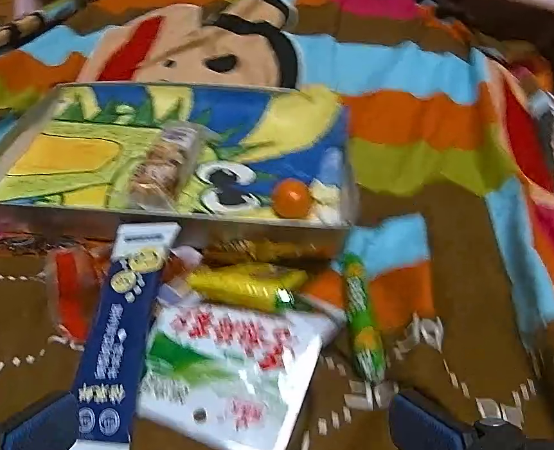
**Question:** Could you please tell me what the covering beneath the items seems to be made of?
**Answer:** It seems to be made of soft fabric, like a blanket.

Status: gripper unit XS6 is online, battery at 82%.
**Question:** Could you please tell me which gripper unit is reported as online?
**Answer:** Unit XS6

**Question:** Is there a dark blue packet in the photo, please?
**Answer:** Yes, there is a long dark blue packet at the lower left.

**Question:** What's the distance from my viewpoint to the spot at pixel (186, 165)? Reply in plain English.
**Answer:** Around 43.6 cm.

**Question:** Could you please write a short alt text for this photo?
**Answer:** Colourful packets lie on a patterned cloth beside a tray holding a small ball and a packet.

